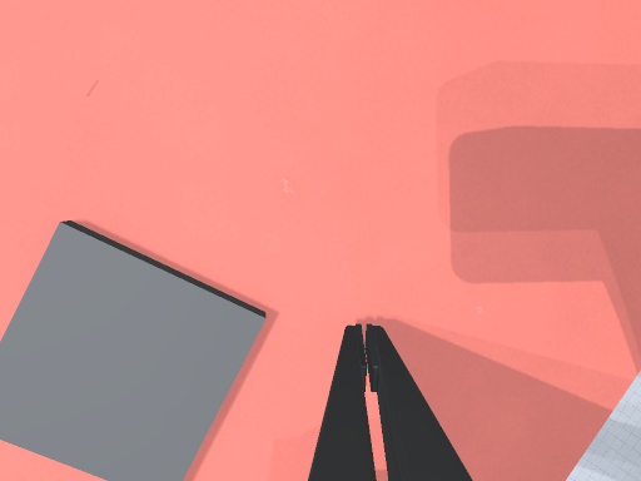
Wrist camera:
<question>What direction, left or right, puts the gripper in line with the tile? Tell me briefly.</question>
<answer>Left, judging by the image.</answer>
<question>Does pointing the jaws straight at the surface at (584, 233) require an upward or a downward shift in the gripper camera image? Tell me briefly.</question>
<answer>Move the hand up.</answer>
<question>How far forward until the jaws are level with the surface at (316, 118) (centimetres)? Tell me briefly.</question>
<answer>Around 2.0cm to go.</answer>
<question>How far sideways must you move the gripper to be aligned with the surface at (584, 233) (centimetres)? Tell me briefly.</question>
<answer>Probably 5.6cm right.</answer>
<question>If I want the fingers aimed exactly at the surface at (316, 118), how do I shift them without going forward (centimetres)? Tell me briefly.</question>
<answer>1.1cm left and 4.5cm up, roughly.</answer>
<question>How far to go forward till I'm level with the surface at (584, 233) (centimetres)? Tell me briefly.</question>
<answer>Around 2.0cm to go.</answer>
<question>Tell me the sideways offset of the surface at (367, 75) relative to the end effector. (Unit: centimetres) Tell me briefly.</question>
<answer>Maybe 0.1cm right.</answer>
<question>Please tell me if, in the camera image, the end effector must shift up or down to be aimed at the surface at (367, 75). Tell me briefly.</question>
<answer>That's a move up.</answer>
